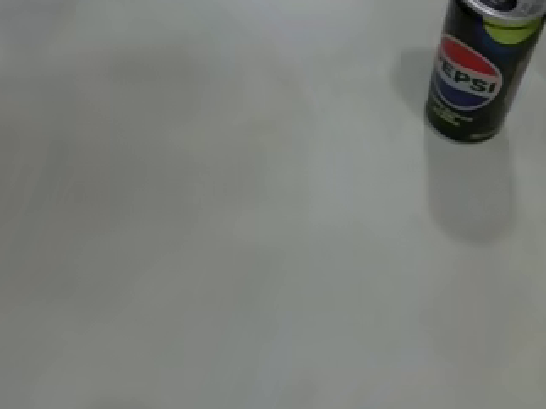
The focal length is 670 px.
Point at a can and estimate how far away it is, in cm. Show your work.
Location: (492, 17)
Endpoints: (441, 32), (530, 58)
Size in the image = sqrt((530 - 441)**2 + (58 - 32)**2) = 93 px
Actual size ~ 4.9 cm
Distance from the camera = focal length * actual size / size in the image = 670 * 4.9 / 93 = 35.3 cm
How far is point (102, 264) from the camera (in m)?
0.349
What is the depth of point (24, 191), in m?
0.363
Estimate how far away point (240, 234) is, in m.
0.366
